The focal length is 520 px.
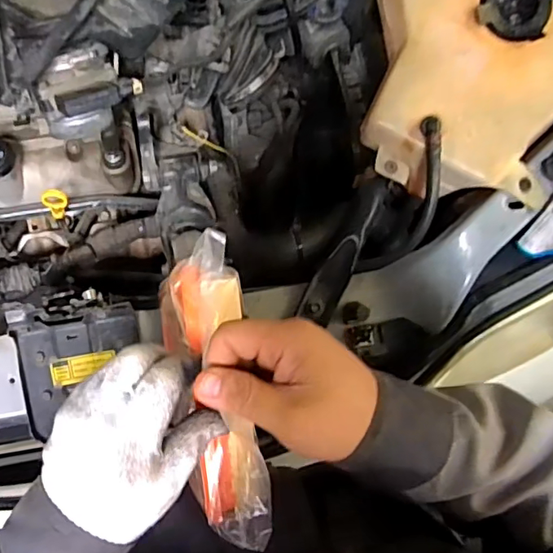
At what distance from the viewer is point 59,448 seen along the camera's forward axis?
29.2cm

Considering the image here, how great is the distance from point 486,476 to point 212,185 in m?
0.56

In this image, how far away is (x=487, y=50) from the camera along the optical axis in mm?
682

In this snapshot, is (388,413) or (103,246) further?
(103,246)

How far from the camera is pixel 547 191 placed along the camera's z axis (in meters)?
0.69

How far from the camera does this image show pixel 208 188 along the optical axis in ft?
2.49

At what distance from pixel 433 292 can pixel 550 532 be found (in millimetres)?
410

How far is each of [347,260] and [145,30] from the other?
34.3 cm

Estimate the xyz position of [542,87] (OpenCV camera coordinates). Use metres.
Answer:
(0.294, -0.205, 0.705)

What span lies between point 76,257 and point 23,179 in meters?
0.14

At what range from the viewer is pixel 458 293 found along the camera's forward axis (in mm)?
701

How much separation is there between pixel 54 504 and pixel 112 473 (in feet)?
0.15

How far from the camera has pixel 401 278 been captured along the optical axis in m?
0.71

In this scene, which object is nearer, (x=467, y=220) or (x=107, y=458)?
(x=107, y=458)

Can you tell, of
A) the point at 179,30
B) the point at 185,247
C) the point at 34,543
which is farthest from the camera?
the point at 179,30

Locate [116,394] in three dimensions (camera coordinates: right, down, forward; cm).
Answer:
(-9.6, 7.1, 29.2)

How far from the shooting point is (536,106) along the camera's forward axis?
70.0 centimetres

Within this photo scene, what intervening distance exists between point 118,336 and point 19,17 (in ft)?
1.30

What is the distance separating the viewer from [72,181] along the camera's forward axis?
739mm

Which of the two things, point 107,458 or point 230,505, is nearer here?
point 107,458

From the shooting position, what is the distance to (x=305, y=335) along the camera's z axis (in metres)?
0.29

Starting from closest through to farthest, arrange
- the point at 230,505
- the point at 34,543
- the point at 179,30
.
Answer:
the point at 34,543 → the point at 230,505 → the point at 179,30

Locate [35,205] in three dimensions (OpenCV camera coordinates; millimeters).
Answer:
(-346, -98, 723)
